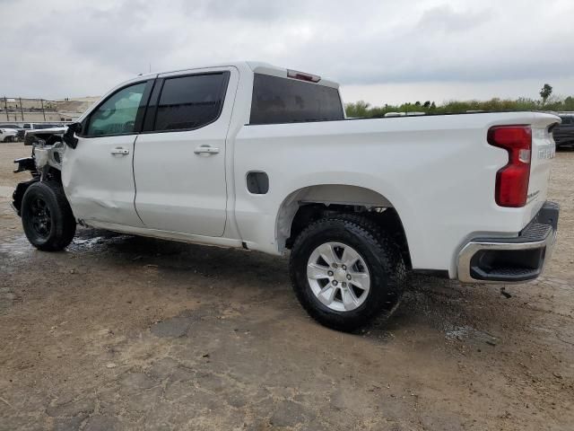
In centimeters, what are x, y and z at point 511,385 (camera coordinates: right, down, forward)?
(136, 103, 294)

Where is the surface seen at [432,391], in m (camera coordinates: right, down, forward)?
(0.86, 1.04, 2.87)

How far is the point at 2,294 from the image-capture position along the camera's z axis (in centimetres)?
445

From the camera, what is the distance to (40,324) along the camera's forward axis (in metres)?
3.81

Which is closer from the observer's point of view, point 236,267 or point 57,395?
point 57,395

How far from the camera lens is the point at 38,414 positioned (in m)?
2.64

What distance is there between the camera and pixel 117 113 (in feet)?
16.2

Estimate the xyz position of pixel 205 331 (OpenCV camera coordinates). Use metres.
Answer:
(-0.61, 0.88, 3.66)

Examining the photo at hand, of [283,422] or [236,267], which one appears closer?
[283,422]

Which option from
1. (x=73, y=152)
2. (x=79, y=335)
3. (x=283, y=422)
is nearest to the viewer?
(x=283, y=422)

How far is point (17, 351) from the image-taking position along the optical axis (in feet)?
11.0

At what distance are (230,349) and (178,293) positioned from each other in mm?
1301

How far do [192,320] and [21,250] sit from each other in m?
3.26

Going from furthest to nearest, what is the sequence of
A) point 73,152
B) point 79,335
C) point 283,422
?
point 73,152 > point 79,335 > point 283,422

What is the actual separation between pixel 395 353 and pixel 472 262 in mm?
852

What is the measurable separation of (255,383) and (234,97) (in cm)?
230

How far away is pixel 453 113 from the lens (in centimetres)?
305

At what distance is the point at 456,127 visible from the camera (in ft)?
9.53

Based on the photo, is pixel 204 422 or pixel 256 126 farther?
pixel 256 126

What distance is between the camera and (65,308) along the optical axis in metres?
4.12

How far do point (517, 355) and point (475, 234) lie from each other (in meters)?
1.01

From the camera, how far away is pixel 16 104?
238ft

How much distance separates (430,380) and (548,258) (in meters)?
1.18
